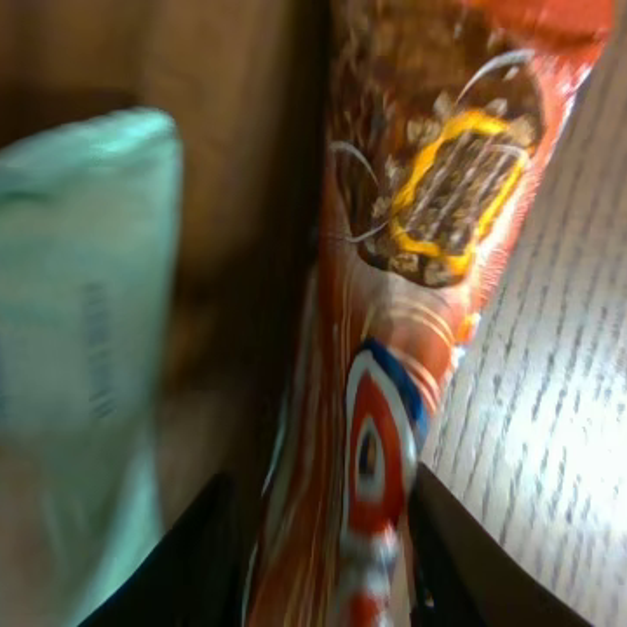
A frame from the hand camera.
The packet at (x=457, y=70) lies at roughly 3.5 inches from the camera.
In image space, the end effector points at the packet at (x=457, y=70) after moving up.
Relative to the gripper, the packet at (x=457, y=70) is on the right.
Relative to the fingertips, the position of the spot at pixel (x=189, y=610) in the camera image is lower.
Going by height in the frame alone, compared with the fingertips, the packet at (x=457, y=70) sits higher.
